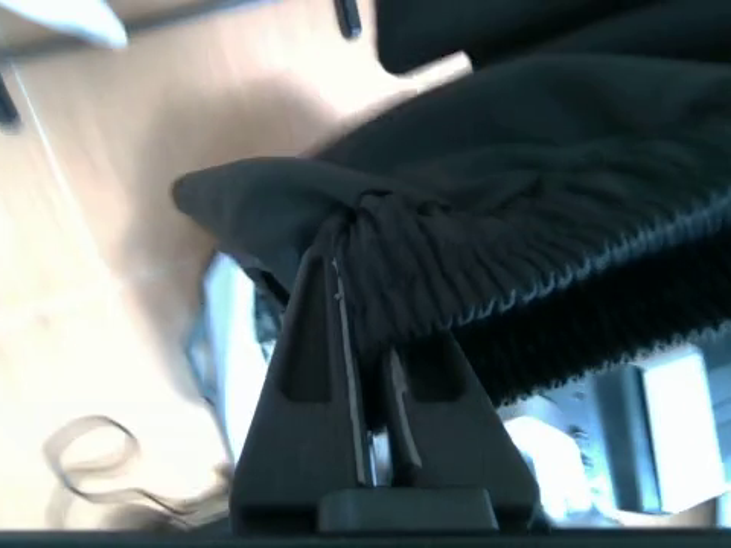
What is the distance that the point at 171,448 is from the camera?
122.3 cm

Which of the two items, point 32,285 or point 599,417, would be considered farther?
point 32,285

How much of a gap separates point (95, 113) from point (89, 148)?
0.073 meters

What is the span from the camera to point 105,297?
108.2 cm

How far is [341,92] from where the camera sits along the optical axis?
112.6 cm

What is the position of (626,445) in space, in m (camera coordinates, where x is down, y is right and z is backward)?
(0.143, 0.217, -0.439)

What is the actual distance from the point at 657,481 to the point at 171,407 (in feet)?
3.468

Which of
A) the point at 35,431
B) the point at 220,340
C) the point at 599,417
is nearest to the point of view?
the point at 599,417

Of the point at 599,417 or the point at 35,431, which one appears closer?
the point at 599,417

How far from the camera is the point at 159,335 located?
3.746ft

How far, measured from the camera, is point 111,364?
1123 mm

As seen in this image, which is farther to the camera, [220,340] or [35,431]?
[35,431]

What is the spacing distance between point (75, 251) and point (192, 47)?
1.657ft

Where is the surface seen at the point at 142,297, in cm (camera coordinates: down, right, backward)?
(5.3, -51.3, -110.7)

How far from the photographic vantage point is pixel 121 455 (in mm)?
1187

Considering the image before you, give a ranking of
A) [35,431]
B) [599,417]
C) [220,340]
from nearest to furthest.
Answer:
[599,417] → [220,340] → [35,431]

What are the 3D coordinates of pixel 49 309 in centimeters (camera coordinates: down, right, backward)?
(8.0, -70.4, -105.0)

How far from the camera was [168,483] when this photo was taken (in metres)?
1.245

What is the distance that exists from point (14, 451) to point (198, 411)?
43.6 centimetres

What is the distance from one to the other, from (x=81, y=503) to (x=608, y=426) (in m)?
1.260

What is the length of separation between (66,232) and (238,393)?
0.513m

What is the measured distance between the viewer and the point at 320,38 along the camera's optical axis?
1081mm

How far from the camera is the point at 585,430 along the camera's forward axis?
1.468 ft
